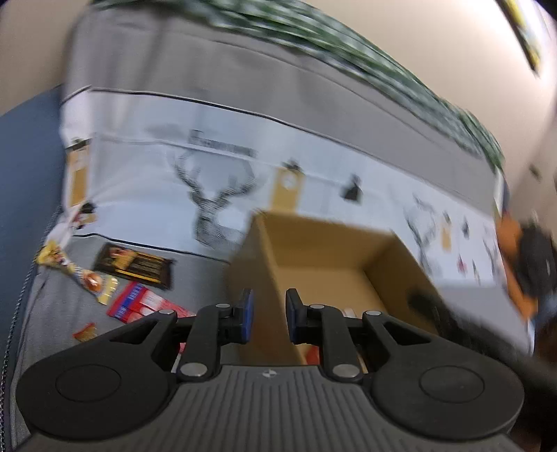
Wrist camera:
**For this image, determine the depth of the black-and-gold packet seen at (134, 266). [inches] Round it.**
12 inches

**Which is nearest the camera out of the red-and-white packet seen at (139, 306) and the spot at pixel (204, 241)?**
the red-and-white packet seen at (139, 306)

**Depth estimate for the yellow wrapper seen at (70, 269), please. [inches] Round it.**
10 inches

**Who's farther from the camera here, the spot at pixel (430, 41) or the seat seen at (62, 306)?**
the spot at pixel (430, 41)

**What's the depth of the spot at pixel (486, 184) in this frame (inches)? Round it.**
34 inches

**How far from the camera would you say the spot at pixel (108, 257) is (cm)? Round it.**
31 centimeters

